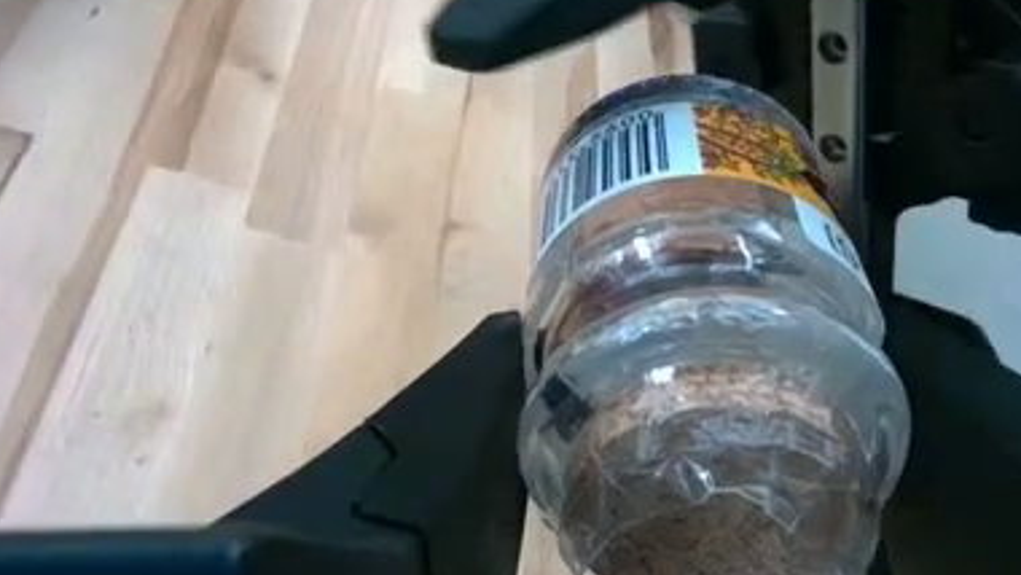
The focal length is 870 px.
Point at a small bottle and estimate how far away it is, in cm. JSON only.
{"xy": [718, 417], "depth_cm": 7.3}
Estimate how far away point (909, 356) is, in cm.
9.0
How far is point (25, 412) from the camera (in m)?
0.29
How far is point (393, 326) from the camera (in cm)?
38.0
